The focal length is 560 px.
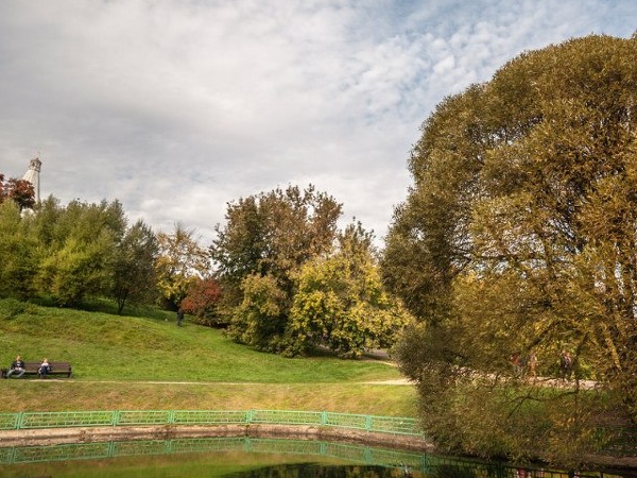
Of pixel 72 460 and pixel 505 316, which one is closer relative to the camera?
pixel 505 316

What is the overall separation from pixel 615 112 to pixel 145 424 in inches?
1110

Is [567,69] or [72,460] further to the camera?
[72,460]

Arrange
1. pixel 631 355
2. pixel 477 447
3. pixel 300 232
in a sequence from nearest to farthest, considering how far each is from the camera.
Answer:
pixel 631 355 < pixel 477 447 < pixel 300 232

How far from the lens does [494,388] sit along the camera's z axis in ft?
64.8

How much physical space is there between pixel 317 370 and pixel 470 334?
101 feet

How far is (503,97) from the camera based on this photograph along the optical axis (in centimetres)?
2125

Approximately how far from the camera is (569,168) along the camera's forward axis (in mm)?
17462

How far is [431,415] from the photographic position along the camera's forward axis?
1020 inches

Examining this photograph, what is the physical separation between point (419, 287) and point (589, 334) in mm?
9672

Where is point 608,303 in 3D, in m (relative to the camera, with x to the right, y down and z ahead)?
(8.92, 2.01, 15.88)

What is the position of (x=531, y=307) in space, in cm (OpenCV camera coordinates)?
(671, 216, 1670)

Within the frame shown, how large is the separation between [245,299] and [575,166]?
3810 centimetres

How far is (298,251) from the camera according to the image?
175ft

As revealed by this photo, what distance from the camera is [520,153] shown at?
60.2 feet

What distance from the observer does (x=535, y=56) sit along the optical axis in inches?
814

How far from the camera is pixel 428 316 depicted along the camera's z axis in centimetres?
2547

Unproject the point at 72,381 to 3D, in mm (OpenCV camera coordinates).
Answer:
(-13135, 7771, 35195)

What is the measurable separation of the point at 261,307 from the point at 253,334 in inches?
110

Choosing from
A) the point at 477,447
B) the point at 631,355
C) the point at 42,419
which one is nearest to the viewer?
the point at 631,355

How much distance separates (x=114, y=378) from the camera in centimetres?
3955

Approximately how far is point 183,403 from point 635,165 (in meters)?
28.6

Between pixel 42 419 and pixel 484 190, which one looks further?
pixel 42 419
